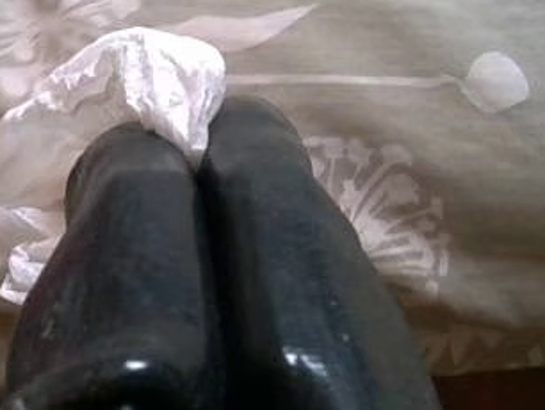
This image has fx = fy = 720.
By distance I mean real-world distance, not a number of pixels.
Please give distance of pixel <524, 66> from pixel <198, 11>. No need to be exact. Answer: 11 centimetres
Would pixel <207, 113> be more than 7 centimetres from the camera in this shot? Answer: yep
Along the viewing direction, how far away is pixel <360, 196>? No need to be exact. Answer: 25 centimetres
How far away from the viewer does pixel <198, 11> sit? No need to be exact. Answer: 23 centimetres
